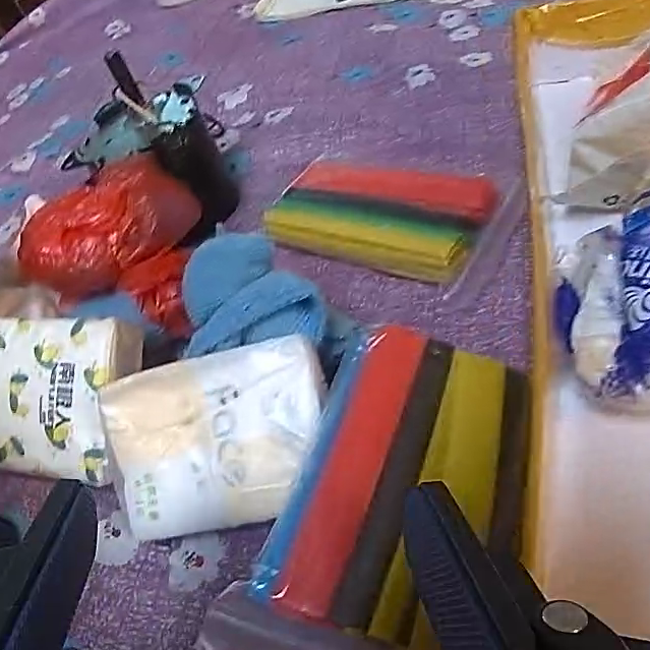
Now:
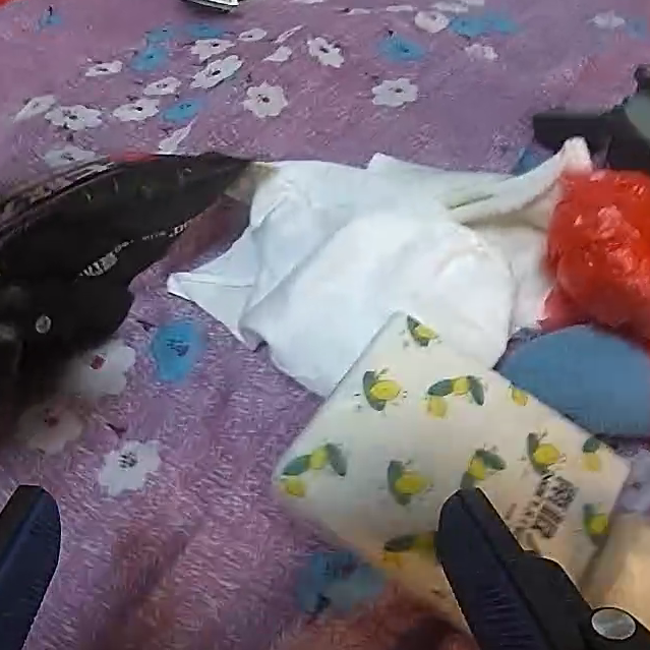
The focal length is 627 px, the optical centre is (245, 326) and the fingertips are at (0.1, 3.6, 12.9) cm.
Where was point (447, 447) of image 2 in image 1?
out of view
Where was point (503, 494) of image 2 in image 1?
[32, 394]
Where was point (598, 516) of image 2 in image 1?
[96, 373]
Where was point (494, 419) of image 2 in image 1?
[13, 351]
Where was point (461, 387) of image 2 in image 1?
out of view
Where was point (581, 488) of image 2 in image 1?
[77, 361]
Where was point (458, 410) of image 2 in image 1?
out of view
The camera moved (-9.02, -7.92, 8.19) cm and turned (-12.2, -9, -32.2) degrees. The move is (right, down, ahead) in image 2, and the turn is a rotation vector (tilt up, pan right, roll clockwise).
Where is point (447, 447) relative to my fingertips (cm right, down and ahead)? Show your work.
In image 1: out of view, so can't triangulate
Estimated depth: about 12.9 cm
Right of the camera: about 4.4 cm
Down from the camera: about 2.6 cm
Offset = (right, down, depth) - fingertips = (4.4, 2.6, 12.9) - (0.1, 3.6, 12.9) = (4.3, -1.0, 0.0) cm
Between the fingers? maybe
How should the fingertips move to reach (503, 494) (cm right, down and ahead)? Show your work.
In image 1: (32, 394)
Lens distortion: too large to triangulate
Estimated depth: about 12.3 cm
Right of the camera: about 5.5 cm
Down from the camera: about 3.6 cm
Offset = (right, down, depth) - fingertips = (5.5, 3.6, 12.3) - (0.1, 3.6, 12.9) = (5.4, 0.0, -0.6) cm
Between the fingers? no
